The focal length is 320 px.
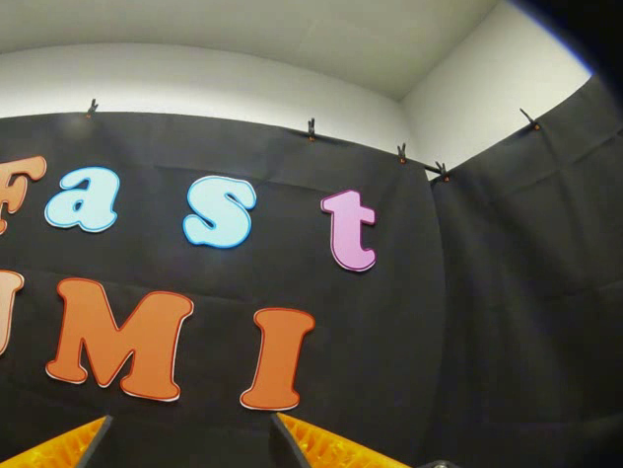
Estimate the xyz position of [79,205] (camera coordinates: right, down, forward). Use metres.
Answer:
(-0.604, -0.110, 0.676)

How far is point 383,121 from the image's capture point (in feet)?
6.39

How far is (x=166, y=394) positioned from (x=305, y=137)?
98.3 centimetres

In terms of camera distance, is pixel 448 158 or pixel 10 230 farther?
pixel 448 158

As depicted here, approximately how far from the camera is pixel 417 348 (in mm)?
879

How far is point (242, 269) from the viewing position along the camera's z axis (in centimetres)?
77.4

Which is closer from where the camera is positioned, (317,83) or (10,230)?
(10,230)

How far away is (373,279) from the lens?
0.91m

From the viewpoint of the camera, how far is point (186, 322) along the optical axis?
67.1 cm

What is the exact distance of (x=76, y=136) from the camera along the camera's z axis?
74.8 centimetres

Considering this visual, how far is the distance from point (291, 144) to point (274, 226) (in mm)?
355

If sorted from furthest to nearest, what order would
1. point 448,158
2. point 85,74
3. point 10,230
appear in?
point 448,158 > point 85,74 > point 10,230

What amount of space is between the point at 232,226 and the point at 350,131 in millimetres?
1224

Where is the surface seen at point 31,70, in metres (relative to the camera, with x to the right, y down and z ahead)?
(-1.374, -1.183, 1.031)

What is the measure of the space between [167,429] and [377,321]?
25.45 inches

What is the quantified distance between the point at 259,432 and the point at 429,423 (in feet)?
1.82

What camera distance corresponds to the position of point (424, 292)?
3.157 feet

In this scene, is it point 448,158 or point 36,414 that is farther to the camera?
point 448,158

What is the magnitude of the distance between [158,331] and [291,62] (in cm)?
205.5

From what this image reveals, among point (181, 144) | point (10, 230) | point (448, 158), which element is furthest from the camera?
point (448, 158)

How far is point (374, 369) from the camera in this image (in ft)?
2.64

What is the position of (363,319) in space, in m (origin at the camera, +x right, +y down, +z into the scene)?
(0.155, 0.256, 0.850)

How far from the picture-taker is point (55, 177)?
0.68 metres
